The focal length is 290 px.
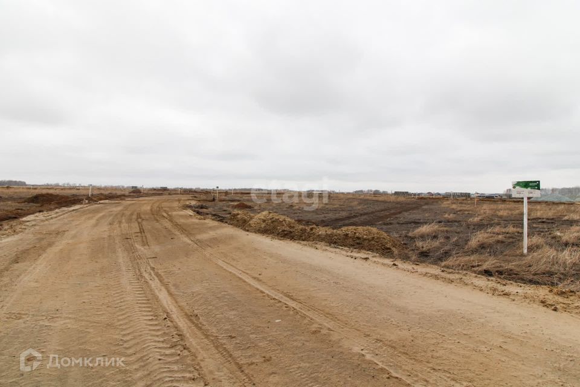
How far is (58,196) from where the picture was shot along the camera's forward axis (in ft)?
114

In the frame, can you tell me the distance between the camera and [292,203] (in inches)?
1491

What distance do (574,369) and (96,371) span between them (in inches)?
205

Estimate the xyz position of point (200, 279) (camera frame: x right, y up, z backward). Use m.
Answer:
(-1.92, -1.84, -6.17)

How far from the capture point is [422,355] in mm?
3432

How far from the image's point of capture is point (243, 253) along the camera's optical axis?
878 cm

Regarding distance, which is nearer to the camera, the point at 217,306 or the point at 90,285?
the point at 217,306

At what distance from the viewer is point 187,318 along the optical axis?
4.32 m

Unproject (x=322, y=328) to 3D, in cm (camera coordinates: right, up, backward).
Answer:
(46, -190, -406)

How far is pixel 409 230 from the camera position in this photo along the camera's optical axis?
594 inches

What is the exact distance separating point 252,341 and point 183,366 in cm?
87

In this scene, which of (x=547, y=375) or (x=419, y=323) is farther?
(x=419, y=323)

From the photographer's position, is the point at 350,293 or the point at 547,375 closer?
the point at 547,375

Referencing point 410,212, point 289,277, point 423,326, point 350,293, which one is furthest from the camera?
point 410,212

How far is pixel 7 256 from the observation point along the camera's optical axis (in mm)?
7617

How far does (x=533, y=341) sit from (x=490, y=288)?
238cm

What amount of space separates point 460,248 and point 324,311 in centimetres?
781

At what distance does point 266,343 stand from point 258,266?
12.4 feet

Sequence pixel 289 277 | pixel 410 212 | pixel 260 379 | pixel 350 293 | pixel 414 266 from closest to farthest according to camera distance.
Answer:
1. pixel 260 379
2. pixel 350 293
3. pixel 289 277
4. pixel 414 266
5. pixel 410 212

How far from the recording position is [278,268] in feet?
23.9

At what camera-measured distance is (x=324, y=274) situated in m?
6.79

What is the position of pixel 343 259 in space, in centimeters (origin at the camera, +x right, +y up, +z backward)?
(155, -190, -835)

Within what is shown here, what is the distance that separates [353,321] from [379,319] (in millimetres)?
424
